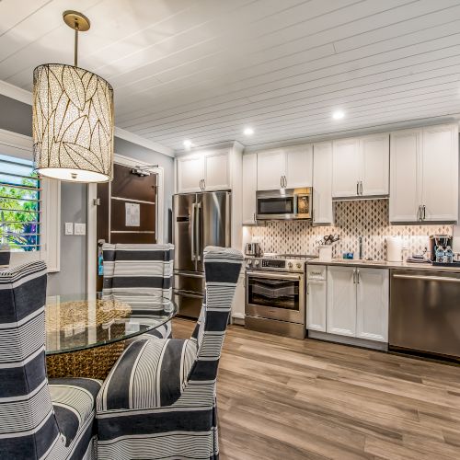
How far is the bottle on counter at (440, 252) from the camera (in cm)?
301.2
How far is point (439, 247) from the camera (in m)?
3.039
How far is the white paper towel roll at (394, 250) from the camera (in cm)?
326.6
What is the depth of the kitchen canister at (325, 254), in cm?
343.0
